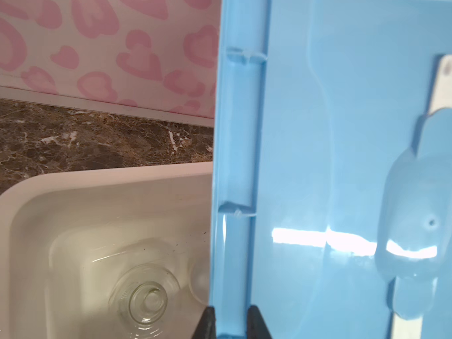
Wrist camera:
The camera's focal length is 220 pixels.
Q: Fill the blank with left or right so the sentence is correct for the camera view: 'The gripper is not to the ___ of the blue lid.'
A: right
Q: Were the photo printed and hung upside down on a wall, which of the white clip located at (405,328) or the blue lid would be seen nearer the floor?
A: the blue lid
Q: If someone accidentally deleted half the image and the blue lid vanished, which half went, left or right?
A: right
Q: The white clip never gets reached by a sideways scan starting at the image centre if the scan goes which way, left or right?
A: left
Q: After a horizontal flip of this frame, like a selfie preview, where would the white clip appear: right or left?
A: left
